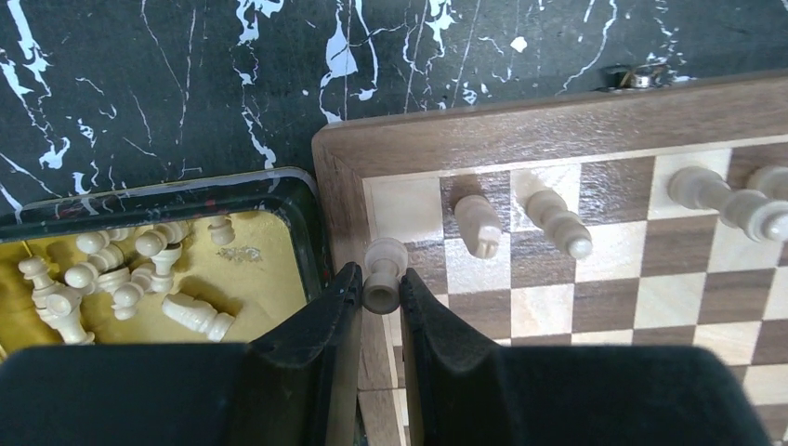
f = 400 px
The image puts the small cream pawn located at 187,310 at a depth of 8.5 inches.
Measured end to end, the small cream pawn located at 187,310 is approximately 1.5 inches.
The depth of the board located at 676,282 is 7.5 inches.
